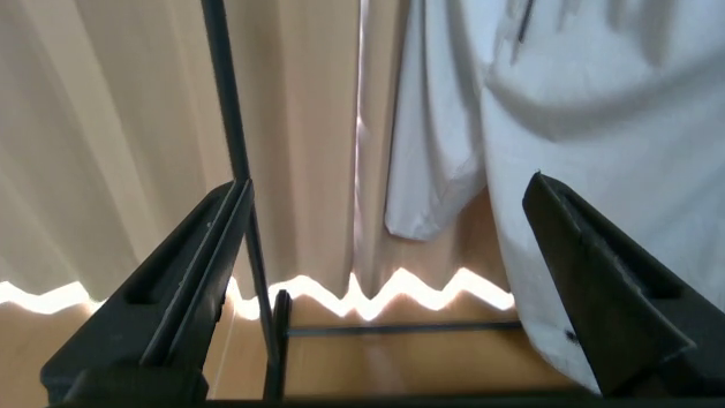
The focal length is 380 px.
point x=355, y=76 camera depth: 23 inches
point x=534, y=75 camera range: 17 inches
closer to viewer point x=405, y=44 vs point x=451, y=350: Point x=405, y=44
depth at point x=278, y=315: 35 inches
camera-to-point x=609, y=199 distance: 16 inches
